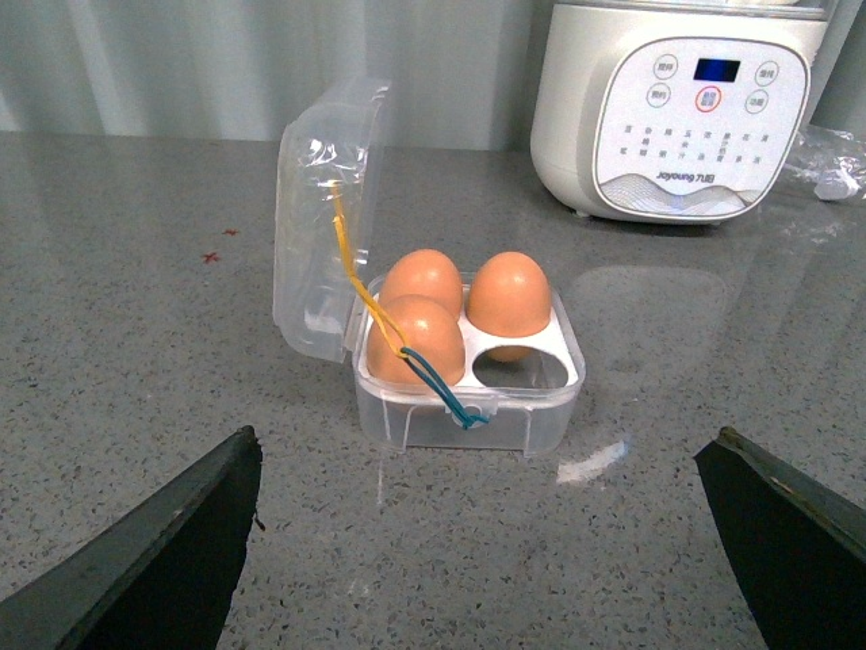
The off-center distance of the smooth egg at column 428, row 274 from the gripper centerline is one centimetre to the left.
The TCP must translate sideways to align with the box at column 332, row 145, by four centimetres to the left.
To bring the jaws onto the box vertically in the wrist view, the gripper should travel four centimetres up.
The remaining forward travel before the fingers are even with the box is nine centimetres.
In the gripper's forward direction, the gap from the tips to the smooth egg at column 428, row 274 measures sixteen centimetres.
